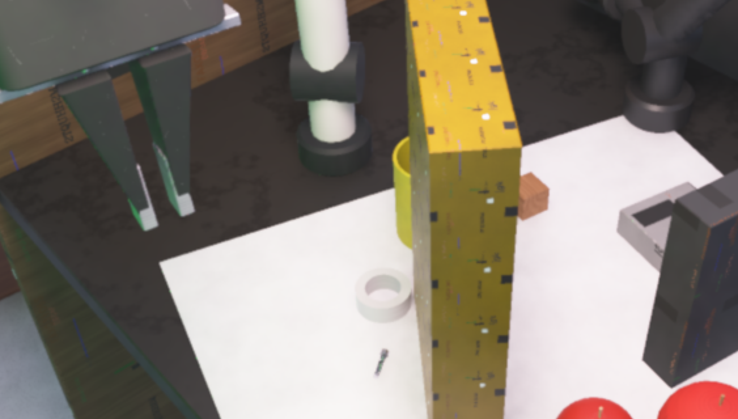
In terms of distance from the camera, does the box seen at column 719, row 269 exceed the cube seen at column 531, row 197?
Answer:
no
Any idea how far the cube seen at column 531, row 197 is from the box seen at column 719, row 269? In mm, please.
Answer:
247 mm
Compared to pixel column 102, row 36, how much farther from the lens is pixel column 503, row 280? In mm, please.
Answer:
155 mm
